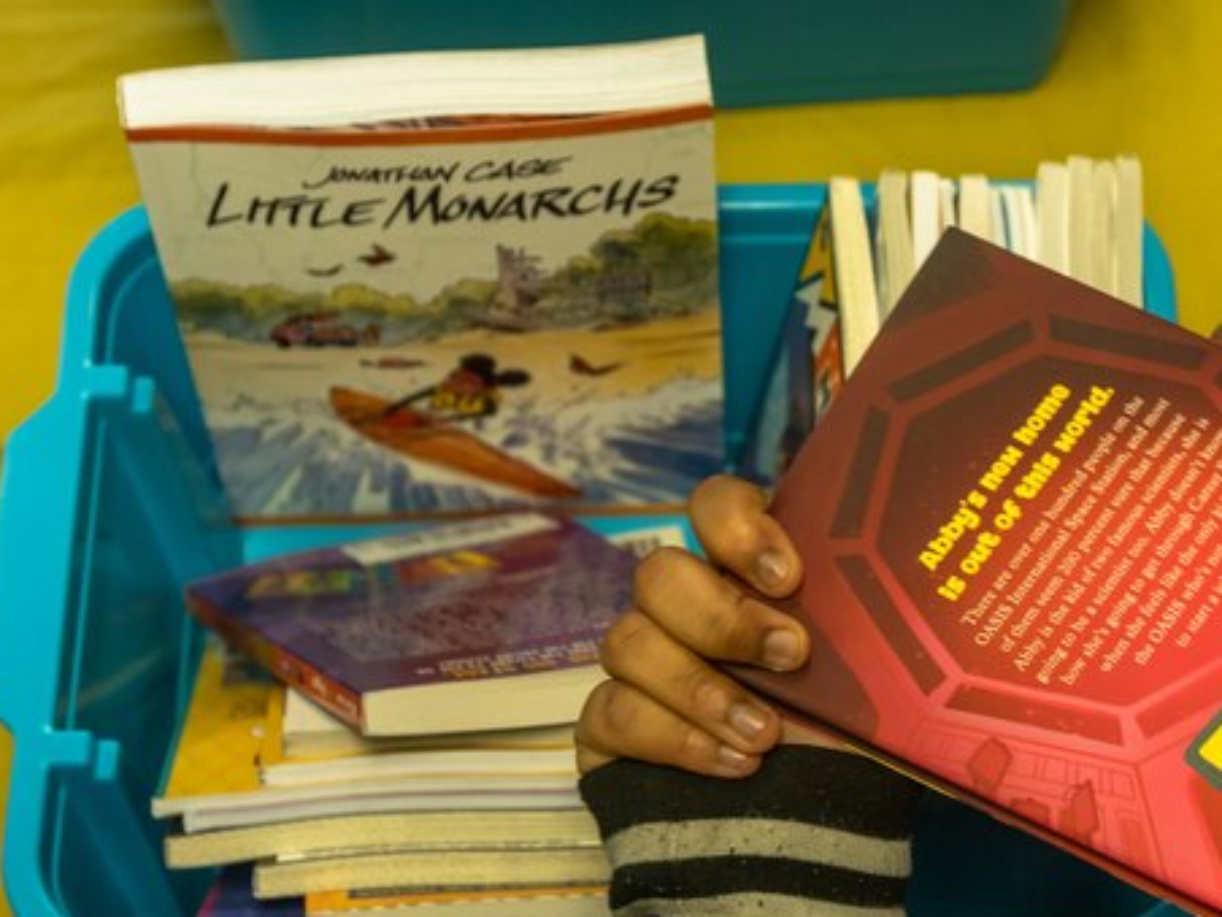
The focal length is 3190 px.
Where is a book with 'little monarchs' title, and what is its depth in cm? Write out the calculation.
Position in the image: (444, 277)
Edge pixels: (152, 233), (720, 315)
Size in pixels = √((720 − 152)² + (315 − 233)²) = 574 px
Physical size ≈ 17.4 cm
Depth = focal length × physical size / size in pixels = 3190 × 17.4 / 574 = 96.7 cm
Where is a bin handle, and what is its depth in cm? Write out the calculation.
Position in the image: (28, 553)
Edge pixels: (9, 731), (55, 398)
Size in pixels = √((55 − 9)² + (731 − 398)²) = 336 px
Physical size ≈ 9.6 cm
Depth = focal length × physical size / size in pixels = 3190 × 9.6 / 336 = 91.1 cm
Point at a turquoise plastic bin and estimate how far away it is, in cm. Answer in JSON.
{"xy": [133, 680], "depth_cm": 96.3}
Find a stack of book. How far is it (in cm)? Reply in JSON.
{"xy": [396, 737], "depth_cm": 93.6}
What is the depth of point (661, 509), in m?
1.06
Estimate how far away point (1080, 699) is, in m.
0.79
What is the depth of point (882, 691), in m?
0.80
